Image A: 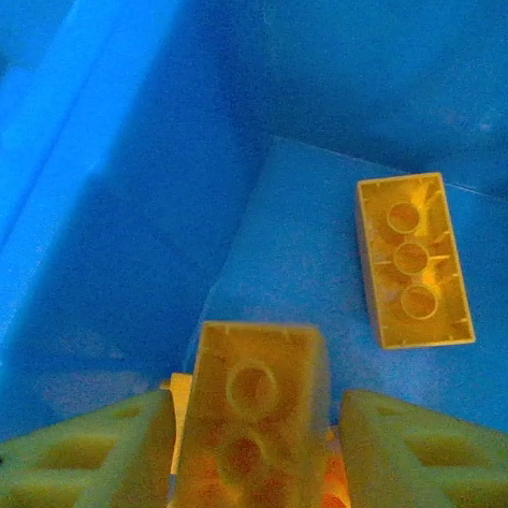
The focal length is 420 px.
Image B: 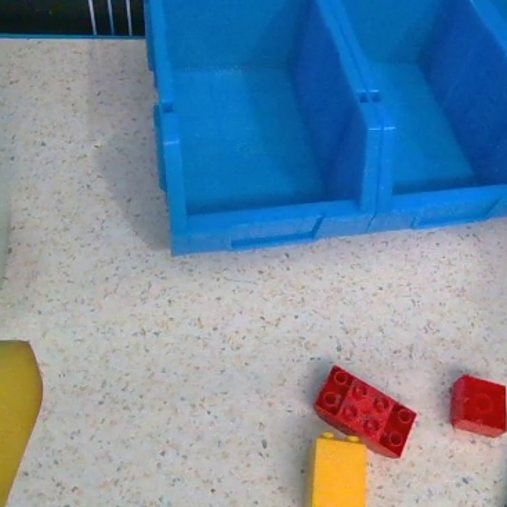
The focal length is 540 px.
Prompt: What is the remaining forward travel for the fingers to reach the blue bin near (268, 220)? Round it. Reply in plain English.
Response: The forward offset of the blue bin near (268, 220) from the gripper's fingertips along the gripper's pointing direction is 10 inches.

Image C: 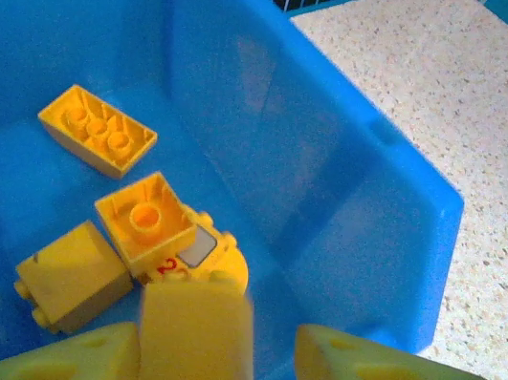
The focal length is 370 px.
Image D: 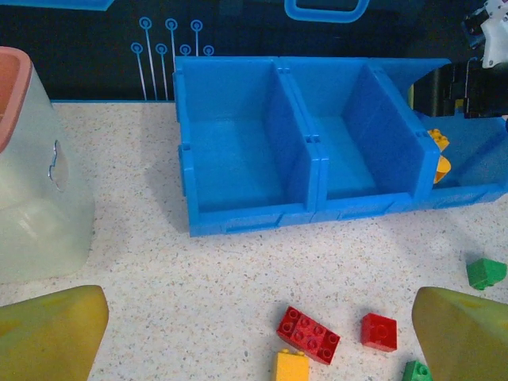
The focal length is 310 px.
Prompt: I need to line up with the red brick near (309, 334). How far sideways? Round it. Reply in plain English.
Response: To line the gripper up with the red brick near (309, 334), it needs to move 2 inches to the right.

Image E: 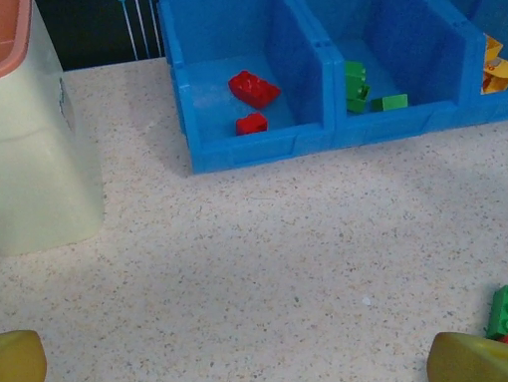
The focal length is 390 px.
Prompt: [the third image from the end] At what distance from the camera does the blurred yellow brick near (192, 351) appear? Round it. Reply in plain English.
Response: The blurred yellow brick near (192, 351) is at a depth of 4 inches.

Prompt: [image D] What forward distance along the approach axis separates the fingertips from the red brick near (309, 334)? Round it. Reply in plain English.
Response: Only counting the approach direction, the red brick near (309, 334) is forward of the fingertip plane by 6 inches.

